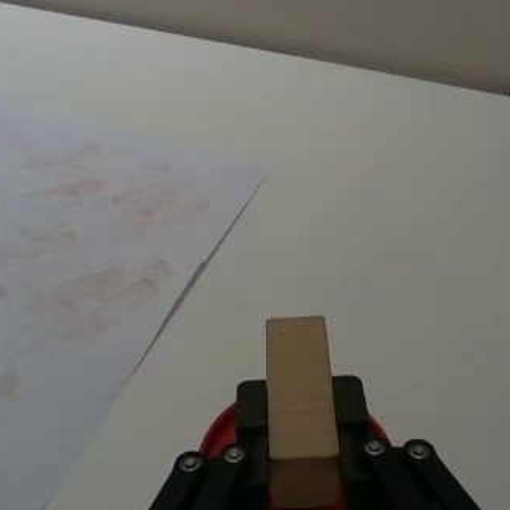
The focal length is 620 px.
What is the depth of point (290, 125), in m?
0.36
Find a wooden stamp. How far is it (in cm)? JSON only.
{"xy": [299, 403], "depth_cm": 16.7}
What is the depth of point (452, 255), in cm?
28.7
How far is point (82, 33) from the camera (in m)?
0.44
